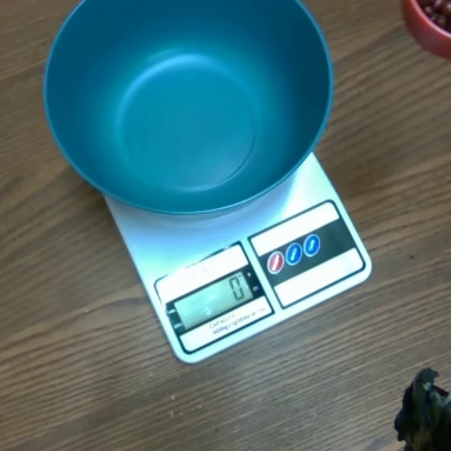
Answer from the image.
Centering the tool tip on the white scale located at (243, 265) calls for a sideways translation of 3.4 centimetres right.
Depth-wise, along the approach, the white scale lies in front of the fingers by 20.4 centimetres.
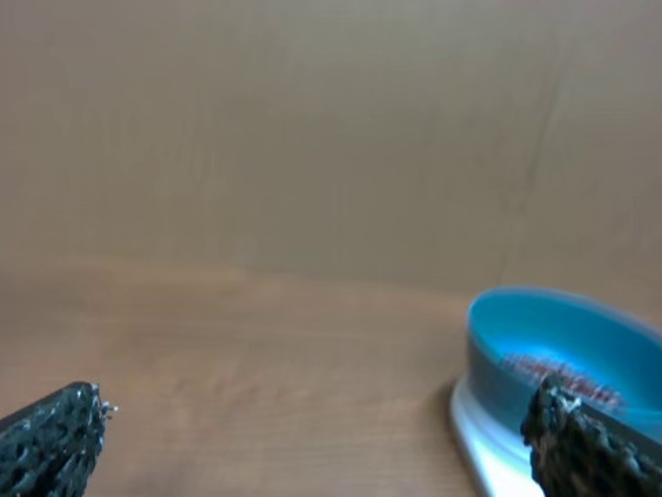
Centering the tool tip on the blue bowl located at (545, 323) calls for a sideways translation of 21.5 centimetres right.
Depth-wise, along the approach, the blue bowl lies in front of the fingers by 28.4 centimetres.
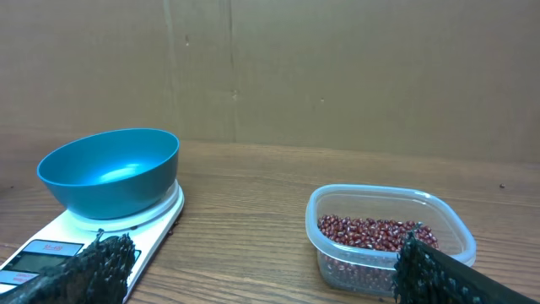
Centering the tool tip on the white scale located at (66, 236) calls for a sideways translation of 24.8 centimetres left.
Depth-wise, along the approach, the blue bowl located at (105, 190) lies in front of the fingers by 18.0 centimetres.
